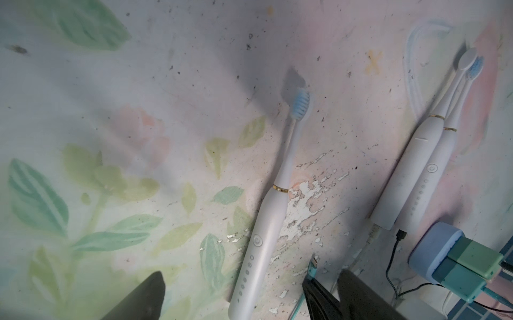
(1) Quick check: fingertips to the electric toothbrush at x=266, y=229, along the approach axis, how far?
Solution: 5.6 cm.
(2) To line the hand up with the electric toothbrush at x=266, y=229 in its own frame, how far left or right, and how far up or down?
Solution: Right: 1.3 cm; down: 2.5 cm.
